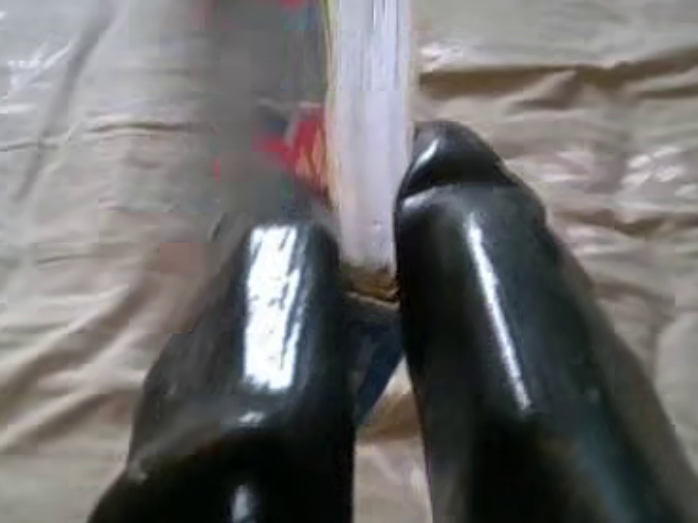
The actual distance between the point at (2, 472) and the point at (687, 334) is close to forty-one centimetres.
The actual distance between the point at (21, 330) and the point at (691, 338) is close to forty-one centimetres.
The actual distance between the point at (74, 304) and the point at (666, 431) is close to forty-five centimetres.
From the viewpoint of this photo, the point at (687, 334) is forty-six centimetres away.
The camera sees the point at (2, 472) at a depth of forty centimetres.
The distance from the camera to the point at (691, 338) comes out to forty-six centimetres.
